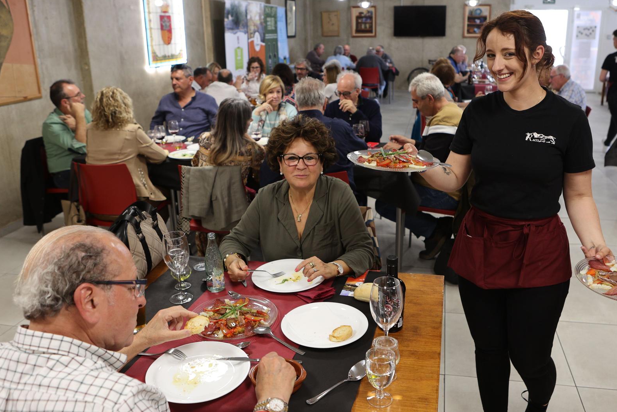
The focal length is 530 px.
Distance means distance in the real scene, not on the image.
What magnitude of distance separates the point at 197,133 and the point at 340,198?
336 centimetres

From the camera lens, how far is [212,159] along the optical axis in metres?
3.57

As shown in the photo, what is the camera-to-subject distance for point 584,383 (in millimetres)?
2700

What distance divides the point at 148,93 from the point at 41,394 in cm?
683

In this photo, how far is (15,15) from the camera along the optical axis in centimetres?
495

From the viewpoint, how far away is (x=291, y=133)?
7.68 ft

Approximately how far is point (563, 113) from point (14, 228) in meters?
4.97

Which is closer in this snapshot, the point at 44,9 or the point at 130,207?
the point at 130,207

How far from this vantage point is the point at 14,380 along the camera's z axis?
3.50 feet

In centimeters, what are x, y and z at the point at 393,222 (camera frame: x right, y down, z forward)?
(83, 16, 506)

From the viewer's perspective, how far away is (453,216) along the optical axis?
390 cm

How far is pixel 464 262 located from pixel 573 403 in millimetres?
1183

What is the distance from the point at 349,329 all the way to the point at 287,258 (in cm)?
66

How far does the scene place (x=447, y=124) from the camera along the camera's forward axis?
375cm

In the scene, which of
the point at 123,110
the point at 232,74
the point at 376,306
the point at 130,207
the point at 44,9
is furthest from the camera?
the point at 232,74

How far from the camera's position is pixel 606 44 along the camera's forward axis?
46.2 feet

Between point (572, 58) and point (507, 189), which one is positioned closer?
point (507, 189)

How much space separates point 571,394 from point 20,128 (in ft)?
16.7

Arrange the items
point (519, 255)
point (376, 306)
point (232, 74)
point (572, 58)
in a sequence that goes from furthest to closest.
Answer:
point (572, 58) → point (232, 74) → point (519, 255) → point (376, 306)

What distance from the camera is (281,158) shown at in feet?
7.84

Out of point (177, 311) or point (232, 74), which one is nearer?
point (177, 311)

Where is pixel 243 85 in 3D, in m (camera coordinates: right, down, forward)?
(-0.94, -1.76, 7.69)

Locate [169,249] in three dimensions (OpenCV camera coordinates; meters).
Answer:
(-0.50, 0.16, 1.95)
